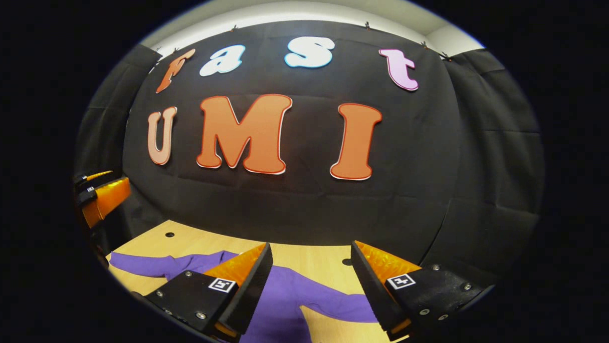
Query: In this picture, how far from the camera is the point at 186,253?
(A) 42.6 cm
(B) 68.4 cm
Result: A
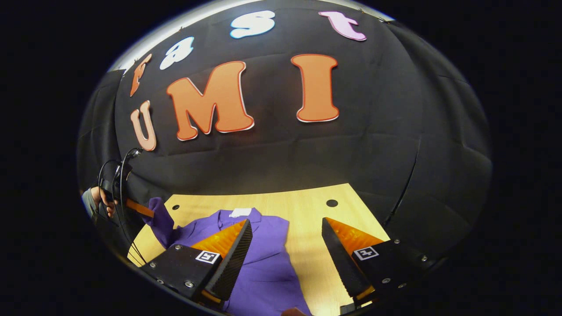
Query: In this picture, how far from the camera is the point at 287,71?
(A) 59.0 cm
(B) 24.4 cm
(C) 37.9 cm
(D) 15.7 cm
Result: C
